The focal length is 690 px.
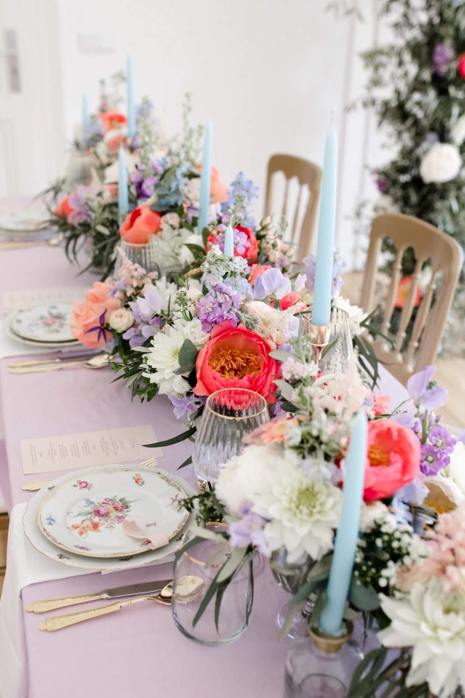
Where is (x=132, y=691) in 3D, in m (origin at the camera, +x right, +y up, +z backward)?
(-0.11, -0.37, -0.74)

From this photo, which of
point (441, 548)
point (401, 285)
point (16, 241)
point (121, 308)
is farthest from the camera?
point (401, 285)

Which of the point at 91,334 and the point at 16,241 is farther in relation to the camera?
the point at 16,241

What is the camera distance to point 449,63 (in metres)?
2.92

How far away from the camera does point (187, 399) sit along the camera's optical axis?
1.02 m

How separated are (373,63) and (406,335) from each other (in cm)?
127

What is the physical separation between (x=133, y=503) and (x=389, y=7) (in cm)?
283

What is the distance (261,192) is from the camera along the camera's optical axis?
14.3ft

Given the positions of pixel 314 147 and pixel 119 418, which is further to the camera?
pixel 314 147

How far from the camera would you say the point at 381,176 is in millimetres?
3296

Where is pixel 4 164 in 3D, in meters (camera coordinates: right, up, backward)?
(-1.19, 0.96, -3.62)

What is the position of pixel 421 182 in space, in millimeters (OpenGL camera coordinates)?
(891, 782, -3254)

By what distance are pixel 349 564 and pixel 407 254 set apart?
272 centimetres

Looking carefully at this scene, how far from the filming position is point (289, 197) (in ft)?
13.9

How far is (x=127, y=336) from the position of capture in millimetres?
1175

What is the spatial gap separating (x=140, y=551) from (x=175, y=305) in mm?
401

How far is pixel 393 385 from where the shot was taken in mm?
1480

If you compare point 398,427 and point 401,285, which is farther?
point 401,285

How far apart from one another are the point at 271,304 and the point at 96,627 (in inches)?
20.6

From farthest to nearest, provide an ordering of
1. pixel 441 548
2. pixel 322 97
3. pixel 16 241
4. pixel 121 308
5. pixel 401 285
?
1. pixel 322 97
2. pixel 401 285
3. pixel 16 241
4. pixel 121 308
5. pixel 441 548

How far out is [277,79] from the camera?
385cm

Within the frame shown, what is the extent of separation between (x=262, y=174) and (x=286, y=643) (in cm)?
354

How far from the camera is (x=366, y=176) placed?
4.22 metres
